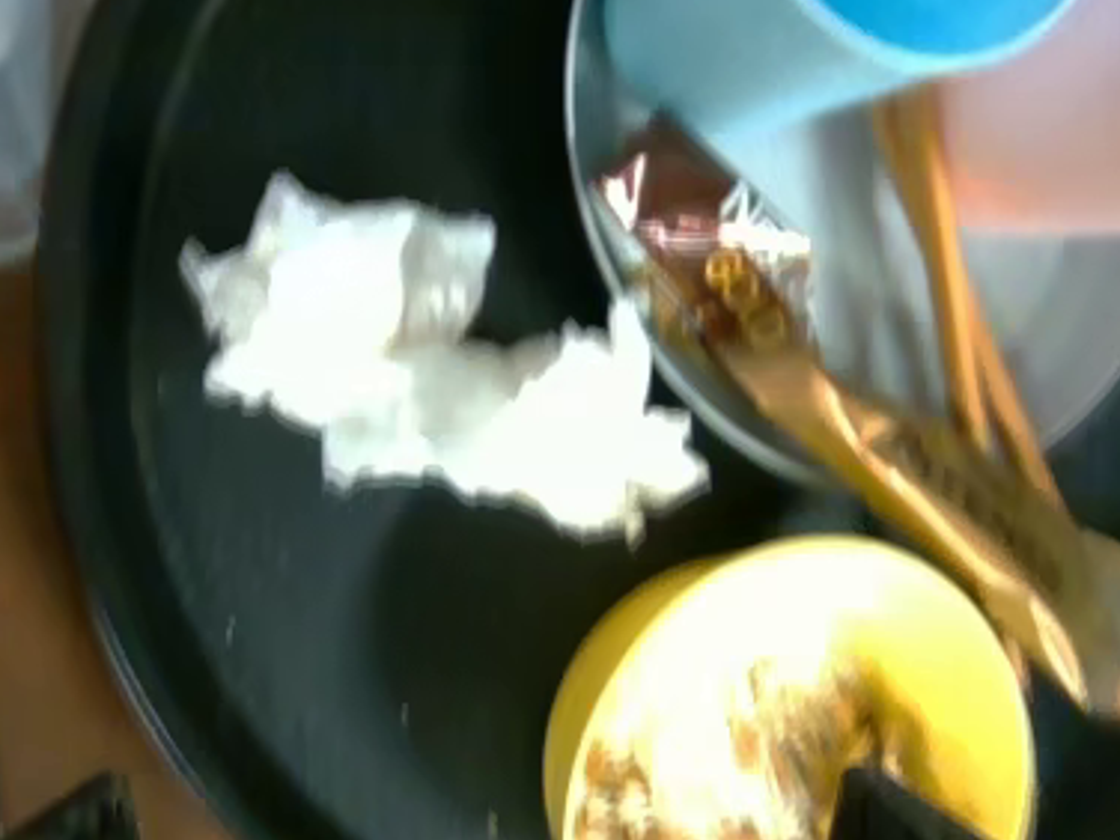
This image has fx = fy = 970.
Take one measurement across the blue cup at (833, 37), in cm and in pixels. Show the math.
True size ≈ 9.1 cm
Edge pixels: (609, 37), (1038, 37)
Size in the image = 1038 - 609 = 429 px
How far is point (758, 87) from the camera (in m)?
0.199
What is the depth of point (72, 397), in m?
0.197
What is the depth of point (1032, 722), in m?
0.290
